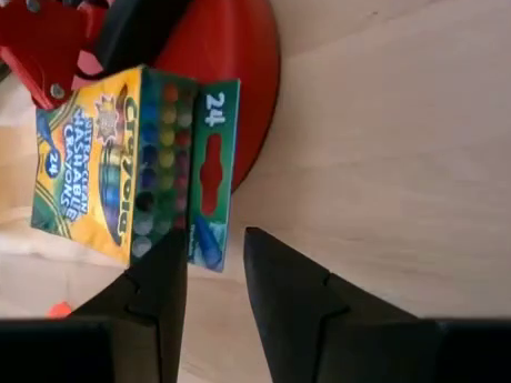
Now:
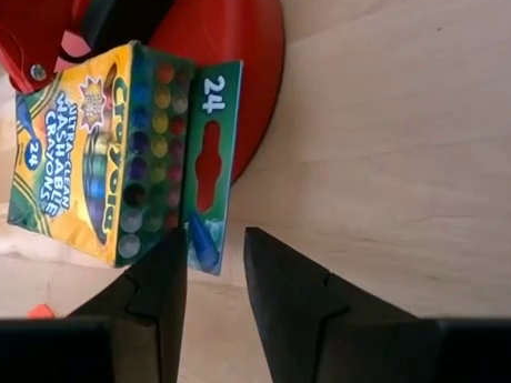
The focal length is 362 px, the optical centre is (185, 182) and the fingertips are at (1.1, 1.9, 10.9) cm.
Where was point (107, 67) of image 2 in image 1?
[118, 87]
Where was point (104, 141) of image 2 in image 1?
[118, 153]
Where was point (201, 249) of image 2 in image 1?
[206, 249]
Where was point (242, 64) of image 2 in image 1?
[240, 83]
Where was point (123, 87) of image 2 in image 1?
[134, 106]
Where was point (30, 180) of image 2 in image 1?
[51, 187]
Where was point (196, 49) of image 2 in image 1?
[198, 67]
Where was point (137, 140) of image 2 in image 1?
[146, 153]
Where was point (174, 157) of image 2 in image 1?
[181, 167]
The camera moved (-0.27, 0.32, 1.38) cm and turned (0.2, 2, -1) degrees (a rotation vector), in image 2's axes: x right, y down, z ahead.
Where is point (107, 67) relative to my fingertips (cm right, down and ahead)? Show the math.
In image 1: (118, 87)
Lens distortion: small
Without the rotation = (118, 87) rotated by (-0.2, -2, 1) degrees = (107, 86)
Disparity in y = 86 - 67 = 19 px
Pixels from centre = 86 - 182 = -96 px
Depth = (focal length · move down - pixels from centre · move ahead) / disparity = (362 · 0.32 - (-96) · 1.38) / 19 = (115.84 - (-132.48)) / 19 = 248.32 / 19 = 13.1 cm
Right of the camera = (x - centre x) · depth / focal length = (107 - 185) · 13.1 / 362 = -2.8 cm
Down from the camera = (y - centre y) · depth / focal length = (67 - 182) · 13.1 / 362 = -4.2 cm
Offset = (right, down, depth) - fingertips = (-2.8, -4.2, 13.1) - (1.1, 1.9, 10.9) = (-3.9, -6.1, 2.2) cm
If I closed now, would that point be between the fingertips? no
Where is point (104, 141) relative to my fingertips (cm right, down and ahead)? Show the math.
In image 1: (118, 153)
Lens distortion: small
Without the rotation = (118, 153) rotated by (-0.2, -2, 1) degrees = (105, 153)
Disparity in y = 153 - 141 = 12 px
Pixels from centre = 153 - 182 = -29 px
Depth = (focal length · move down - pixels from centre · move ahead) / disparity = (362 · 0.32 - (-29) · 1.38) / 12 = (115.84 - (-40.02)) / 12 = 155.86 / 12 = 13.0 cm
Right of the camera = (x - centre x) · depth / focal length = (104 - 185) · 13.0 / 362 = -2.9 cm
Down from the camera = (y - centre y) · depth / focal length = (141 - 182) · 13.0 / 362 = -1.5 cm
Offset = (right, down, depth) - fingertips = (-2.9, -1.5, 13.0) - (1.1, 1.9, 10.9) = (-4.0, -3.4, 2.1) cm
If I closed now, would that point be between the fingertips? no
